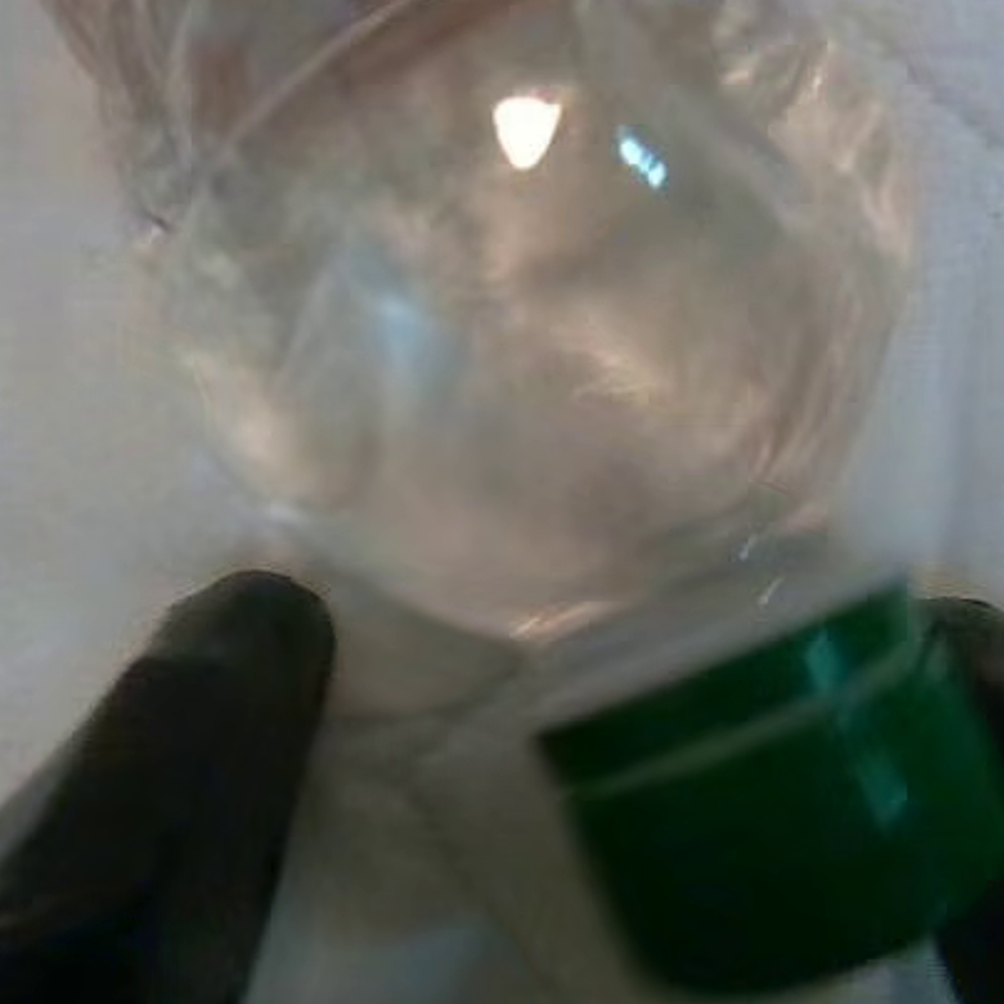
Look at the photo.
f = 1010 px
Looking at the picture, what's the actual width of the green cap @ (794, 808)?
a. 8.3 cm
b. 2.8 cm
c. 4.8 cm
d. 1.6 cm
b
